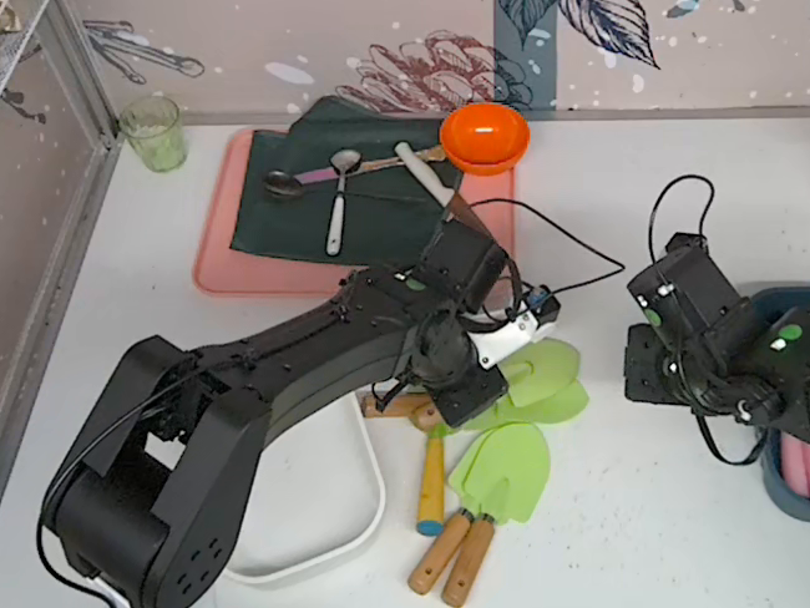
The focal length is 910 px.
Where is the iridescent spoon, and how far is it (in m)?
(282, 182), 1.144 m
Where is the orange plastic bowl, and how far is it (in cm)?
(480, 136), 117.1 cm
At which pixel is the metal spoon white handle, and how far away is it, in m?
(344, 162), 1.171 m
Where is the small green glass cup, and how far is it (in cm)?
(156, 122), 117.9 cm
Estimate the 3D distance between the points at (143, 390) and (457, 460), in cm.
46.2
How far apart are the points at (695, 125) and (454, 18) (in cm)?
36.7
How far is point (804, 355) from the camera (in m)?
0.605
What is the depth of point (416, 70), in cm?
123.5
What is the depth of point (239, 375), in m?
0.532
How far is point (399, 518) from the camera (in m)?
0.882
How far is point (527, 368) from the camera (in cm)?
95.2
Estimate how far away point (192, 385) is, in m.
0.524
